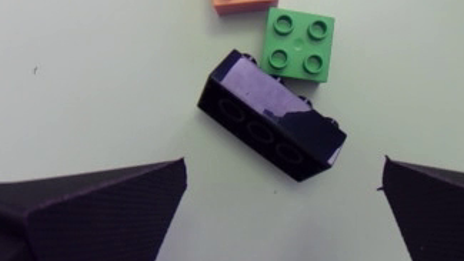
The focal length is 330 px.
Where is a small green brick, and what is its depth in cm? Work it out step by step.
Location: (299, 30)
Edge pixels: (292, 78), (302, 13)
Span in the image = √((302 − 292)² + (78 − 13)²) = 66 px
Physical span ≈ 3.1 cm
Depth = focal length × physical span / span in the image = 330 × 3.1 / 66 = 15.5 cm
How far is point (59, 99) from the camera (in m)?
0.158
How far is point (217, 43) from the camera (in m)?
0.165
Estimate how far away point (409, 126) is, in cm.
17.0
